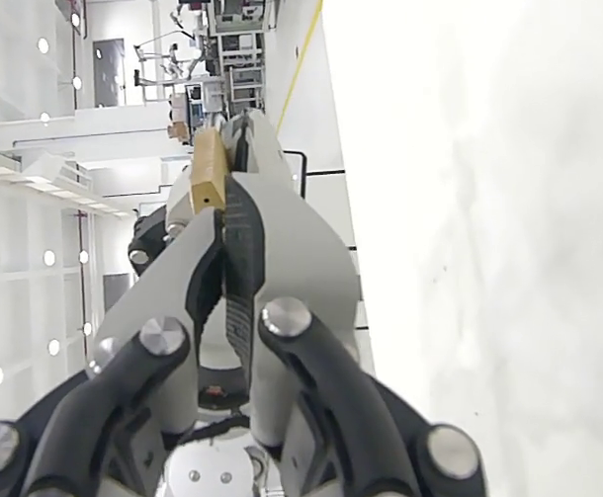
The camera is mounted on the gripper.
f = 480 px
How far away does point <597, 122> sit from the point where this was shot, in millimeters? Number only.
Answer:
205
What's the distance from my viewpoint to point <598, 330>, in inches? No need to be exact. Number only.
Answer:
9
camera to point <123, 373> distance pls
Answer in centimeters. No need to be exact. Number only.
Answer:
8
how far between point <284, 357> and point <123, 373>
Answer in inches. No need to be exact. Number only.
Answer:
1
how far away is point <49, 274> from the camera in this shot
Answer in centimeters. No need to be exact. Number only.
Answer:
540
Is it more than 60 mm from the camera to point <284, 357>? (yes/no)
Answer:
Yes.
